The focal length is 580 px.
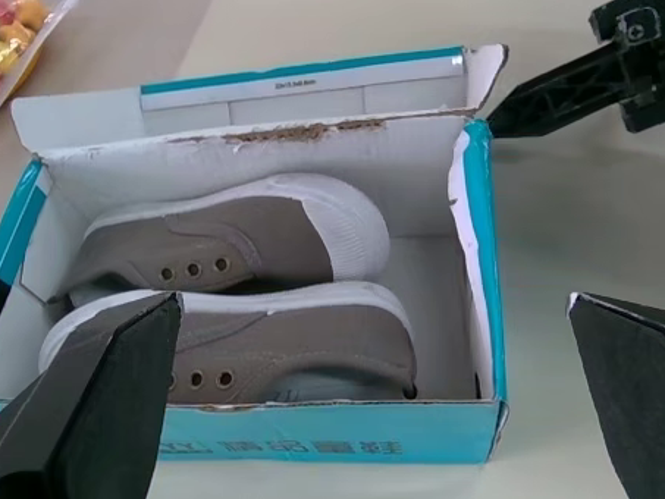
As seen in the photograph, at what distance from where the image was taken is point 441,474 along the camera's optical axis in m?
0.233

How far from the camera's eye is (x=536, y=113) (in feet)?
0.962

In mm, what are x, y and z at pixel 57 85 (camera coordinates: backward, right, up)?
(-447, -211, 126)

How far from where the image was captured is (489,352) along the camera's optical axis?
184 mm

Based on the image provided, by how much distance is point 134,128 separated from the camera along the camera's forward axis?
1.032 feet

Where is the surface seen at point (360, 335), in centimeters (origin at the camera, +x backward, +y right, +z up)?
(-21.2, 1.0, -3.2)

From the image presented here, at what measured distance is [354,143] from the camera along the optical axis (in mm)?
246

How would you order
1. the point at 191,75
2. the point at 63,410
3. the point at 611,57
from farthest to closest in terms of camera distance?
the point at 191,75
the point at 611,57
the point at 63,410

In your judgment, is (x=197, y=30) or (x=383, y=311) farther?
(x=197, y=30)

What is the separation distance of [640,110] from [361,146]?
0.135 meters

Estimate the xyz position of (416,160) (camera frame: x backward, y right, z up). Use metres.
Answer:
(-0.246, 0.035, 0.037)

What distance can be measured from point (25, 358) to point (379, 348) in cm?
16.5

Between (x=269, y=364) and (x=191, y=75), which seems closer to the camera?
(x=269, y=364)

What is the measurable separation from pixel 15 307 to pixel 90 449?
8.92 inches

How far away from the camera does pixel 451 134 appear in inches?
9.31

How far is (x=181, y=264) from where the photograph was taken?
0.789 ft

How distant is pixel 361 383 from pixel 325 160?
0.321 feet

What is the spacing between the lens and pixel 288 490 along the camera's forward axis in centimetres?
24.2

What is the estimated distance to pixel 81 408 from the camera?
6.4 centimetres

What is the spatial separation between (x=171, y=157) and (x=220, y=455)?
5.29 inches

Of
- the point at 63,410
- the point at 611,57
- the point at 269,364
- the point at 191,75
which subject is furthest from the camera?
the point at 191,75

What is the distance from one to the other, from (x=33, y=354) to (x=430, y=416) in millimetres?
188

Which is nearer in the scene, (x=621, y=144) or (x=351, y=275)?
(x=351, y=275)
